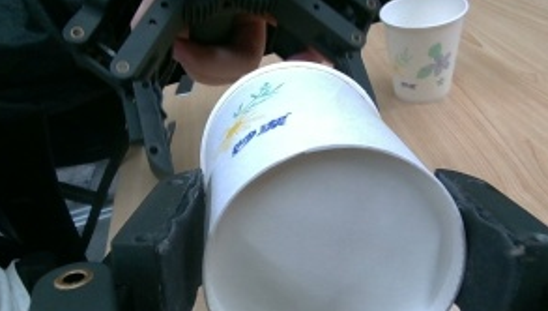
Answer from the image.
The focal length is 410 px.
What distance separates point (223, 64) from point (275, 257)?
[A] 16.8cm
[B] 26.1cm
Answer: A
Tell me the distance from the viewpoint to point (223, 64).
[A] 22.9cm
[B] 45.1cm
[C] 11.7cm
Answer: A
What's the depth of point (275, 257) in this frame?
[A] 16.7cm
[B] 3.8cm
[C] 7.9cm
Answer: C
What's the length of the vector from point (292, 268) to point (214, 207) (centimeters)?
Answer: 2.0cm
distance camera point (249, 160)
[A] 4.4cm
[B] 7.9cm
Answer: B
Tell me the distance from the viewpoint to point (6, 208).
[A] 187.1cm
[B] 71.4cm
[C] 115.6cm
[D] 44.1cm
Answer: D
